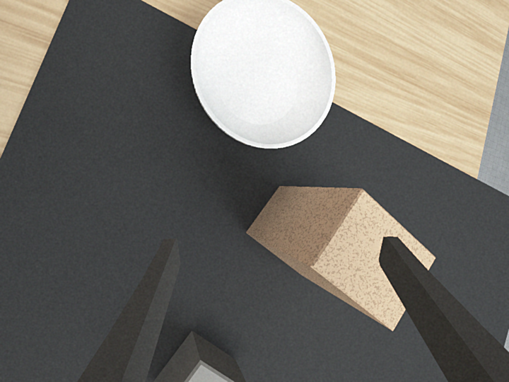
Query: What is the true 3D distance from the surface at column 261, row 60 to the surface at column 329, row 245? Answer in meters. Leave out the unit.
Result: 0.137
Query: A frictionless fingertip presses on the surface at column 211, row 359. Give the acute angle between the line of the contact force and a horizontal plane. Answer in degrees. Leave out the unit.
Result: 0
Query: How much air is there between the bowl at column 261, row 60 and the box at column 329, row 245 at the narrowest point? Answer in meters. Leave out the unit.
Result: 0.026
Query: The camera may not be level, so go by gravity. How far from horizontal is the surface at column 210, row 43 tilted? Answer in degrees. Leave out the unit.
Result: 42
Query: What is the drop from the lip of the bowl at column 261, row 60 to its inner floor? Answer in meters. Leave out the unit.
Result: 0.019
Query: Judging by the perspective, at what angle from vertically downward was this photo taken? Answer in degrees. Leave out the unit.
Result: 19
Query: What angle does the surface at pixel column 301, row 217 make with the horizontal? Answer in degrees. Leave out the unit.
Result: 90
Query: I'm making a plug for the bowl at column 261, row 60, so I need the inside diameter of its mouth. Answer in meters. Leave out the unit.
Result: 0.089
